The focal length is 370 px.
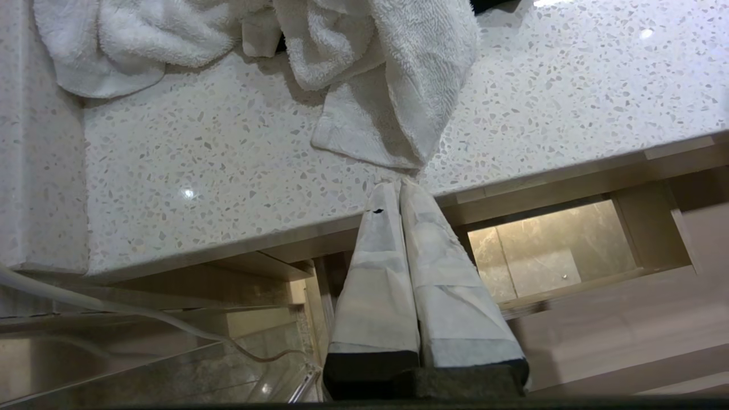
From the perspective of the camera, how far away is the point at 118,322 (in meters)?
0.269

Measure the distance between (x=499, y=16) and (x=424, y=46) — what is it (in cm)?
10.4

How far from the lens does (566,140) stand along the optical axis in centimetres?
21.7

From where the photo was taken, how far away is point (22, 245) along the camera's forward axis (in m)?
0.167

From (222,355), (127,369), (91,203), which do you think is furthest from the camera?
(222,355)

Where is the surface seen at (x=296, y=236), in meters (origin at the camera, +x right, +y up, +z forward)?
(-0.041, -0.013, 0.218)

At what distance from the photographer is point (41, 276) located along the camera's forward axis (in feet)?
0.588

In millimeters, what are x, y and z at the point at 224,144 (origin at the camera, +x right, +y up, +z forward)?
(-84, 42, 217)

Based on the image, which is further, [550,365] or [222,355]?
[550,365]

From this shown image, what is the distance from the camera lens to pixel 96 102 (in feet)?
0.737

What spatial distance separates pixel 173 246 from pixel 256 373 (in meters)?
0.432

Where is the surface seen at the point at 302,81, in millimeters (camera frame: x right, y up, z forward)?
(-36, 76, 206)

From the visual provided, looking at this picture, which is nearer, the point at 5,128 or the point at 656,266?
the point at 5,128

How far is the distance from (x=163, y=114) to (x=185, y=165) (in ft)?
0.123

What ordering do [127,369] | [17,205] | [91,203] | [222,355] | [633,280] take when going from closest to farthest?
[17,205], [91,203], [127,369], [222,355], [633,280]

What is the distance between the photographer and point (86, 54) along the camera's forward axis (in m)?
0.207

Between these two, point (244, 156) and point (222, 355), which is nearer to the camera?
point (244, 156)

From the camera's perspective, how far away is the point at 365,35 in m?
0.184

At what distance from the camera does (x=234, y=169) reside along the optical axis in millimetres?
213

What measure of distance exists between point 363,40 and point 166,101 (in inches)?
5.09

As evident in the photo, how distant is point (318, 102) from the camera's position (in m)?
0.221

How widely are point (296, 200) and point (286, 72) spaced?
0.272 ft

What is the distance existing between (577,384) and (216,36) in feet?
2.696
